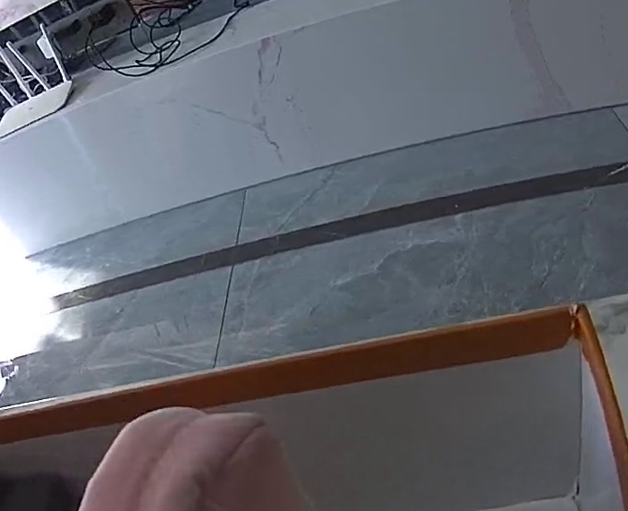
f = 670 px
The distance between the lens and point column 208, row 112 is 52.0 in.
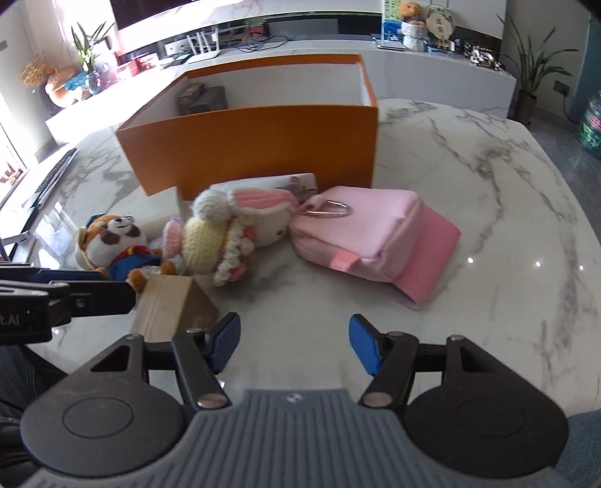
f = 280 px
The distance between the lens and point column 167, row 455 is 1.4 in.
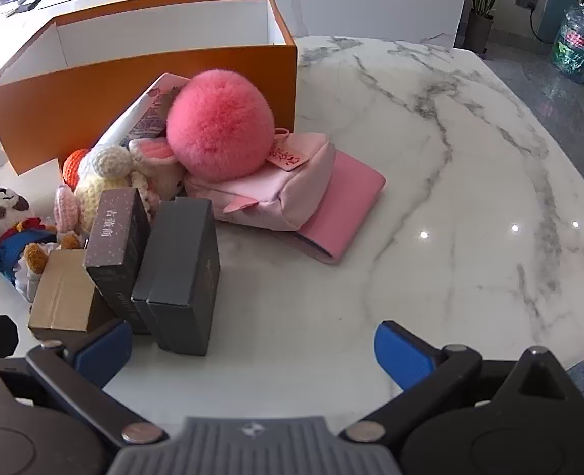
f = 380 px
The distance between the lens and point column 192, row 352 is 9.8 in.
